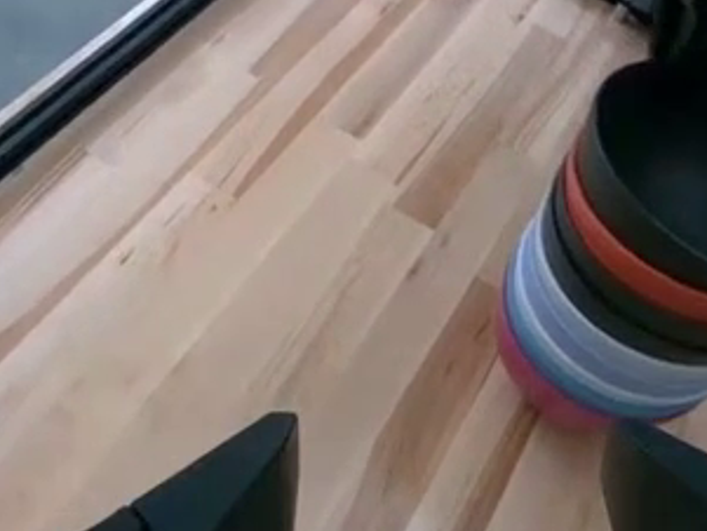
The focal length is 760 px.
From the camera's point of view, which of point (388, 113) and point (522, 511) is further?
point (388, 113)

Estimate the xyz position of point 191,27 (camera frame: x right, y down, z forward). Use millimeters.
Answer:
(-137, -202, 672)

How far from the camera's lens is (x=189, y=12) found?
674mm

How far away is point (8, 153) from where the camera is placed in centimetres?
55.6

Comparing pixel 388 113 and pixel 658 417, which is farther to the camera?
pixel 388 113

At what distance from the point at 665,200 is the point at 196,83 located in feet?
1.264

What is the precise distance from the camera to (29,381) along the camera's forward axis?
47.2cm

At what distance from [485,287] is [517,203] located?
0.308ft

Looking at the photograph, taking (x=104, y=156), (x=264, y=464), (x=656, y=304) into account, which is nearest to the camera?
(x=264, y=464)

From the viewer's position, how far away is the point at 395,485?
18.64 inches

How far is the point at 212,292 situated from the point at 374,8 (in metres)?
0.347

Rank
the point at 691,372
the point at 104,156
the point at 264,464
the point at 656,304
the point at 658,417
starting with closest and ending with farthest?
the point at 264,464, the point at 656,304, the point at 691,372, the point at 658,417, the point at 104,156

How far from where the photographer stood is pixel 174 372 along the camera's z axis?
1.613ft

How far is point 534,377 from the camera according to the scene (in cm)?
46.0

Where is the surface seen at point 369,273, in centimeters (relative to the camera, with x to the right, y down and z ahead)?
(1.3, 0.7, 56.1)

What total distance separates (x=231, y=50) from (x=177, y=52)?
0.045 m

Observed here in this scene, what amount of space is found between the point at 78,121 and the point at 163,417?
0.823 feet

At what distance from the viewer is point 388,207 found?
0.598 metres

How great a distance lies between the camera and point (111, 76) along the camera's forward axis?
2.024 feet

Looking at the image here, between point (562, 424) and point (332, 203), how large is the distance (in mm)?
238

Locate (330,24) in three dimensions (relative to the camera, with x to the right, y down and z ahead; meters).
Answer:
(-0.020, -0.216, 0.705)

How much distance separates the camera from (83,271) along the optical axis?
52.2 cm

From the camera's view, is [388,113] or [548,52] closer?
[388,113]
